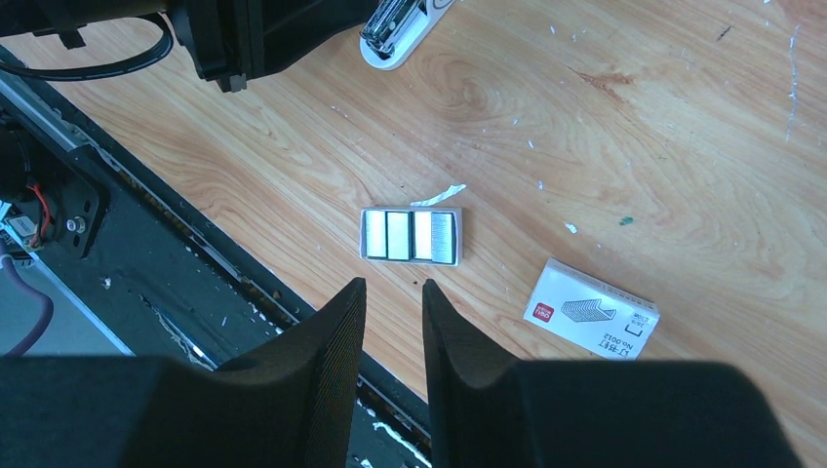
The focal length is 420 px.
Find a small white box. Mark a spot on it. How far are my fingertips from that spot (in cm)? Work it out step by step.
Where the fingertips would meet: pixel (393, 286), depth ~ 14.9 cm
Small white box: pixel (590, 312), depth ~ 19.8 cm
Forward = object depth - fingertip depth = 19.8 - 14.9 = 4.9 cm
Right of the fingertips ~ 9.2 cm
Down from the fingertips ~ 1.9 cm
Total distance = sqrt(forward**2 + right**2 + down**2) = sqrt(4.9**2 + 9.2**2 + 1.9**2) = 10.6 cm
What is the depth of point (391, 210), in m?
0.23
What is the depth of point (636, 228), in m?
0.20
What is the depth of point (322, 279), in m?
0.27
